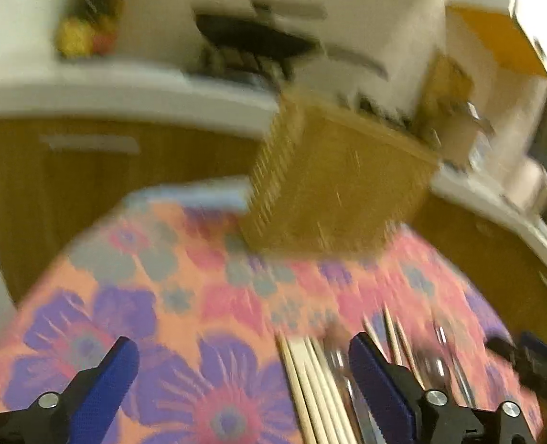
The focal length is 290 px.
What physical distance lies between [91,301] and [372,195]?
259mm

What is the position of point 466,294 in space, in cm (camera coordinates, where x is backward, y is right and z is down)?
(-31.2, 25.2, 8.3)

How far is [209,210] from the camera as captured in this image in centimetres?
32.0

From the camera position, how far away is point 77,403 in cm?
5.3

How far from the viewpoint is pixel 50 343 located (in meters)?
0.14

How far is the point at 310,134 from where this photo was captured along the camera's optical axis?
0.704 feet

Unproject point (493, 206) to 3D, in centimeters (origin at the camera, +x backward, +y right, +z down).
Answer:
(-70.3, 66.2, -7.2)

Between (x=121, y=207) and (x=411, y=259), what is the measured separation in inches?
16.68

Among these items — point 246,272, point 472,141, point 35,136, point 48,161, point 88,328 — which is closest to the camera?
point 88,328

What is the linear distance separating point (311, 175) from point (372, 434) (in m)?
0.20

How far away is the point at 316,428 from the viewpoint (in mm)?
150

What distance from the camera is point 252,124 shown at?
0.39 m

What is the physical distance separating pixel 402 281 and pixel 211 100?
31.9 cm

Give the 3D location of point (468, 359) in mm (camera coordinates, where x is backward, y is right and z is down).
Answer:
(-224, 201, 127)

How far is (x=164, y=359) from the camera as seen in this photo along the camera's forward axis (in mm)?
166

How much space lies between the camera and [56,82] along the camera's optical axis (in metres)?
0.27

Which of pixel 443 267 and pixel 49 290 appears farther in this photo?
pixel 443 267

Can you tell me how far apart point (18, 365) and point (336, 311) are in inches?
9.98

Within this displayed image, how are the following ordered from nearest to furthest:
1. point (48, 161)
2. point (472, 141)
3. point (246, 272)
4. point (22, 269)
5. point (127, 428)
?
point (127, 428)
point (246, 272)
point (48, 161)
point (22, 269)
point (472, 141)

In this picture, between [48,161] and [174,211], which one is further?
[48,161]

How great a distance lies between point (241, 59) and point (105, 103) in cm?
40.3

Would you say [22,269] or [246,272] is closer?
[246,272]

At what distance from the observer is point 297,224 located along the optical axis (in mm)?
264
